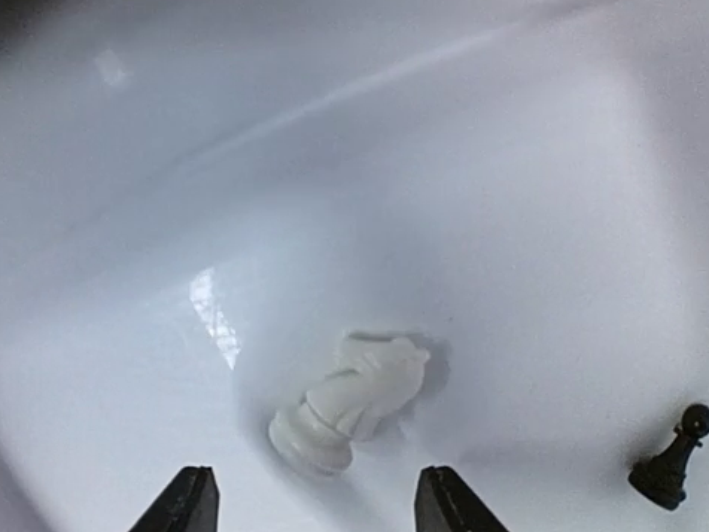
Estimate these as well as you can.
Under 50 millimeters from my fingertips to the black pawn at (656, 477)? Answer in JSON. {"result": false}
